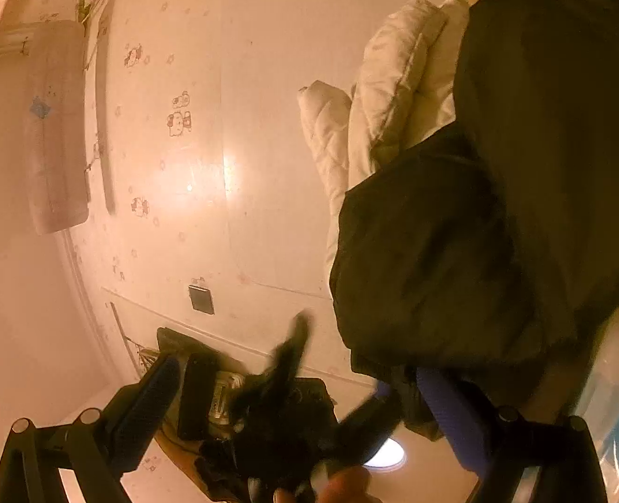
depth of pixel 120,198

around 34.2 inches

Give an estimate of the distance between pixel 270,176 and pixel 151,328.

around 34.2 inches

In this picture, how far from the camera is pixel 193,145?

around 26.3 inches

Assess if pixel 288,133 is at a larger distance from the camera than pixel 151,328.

no

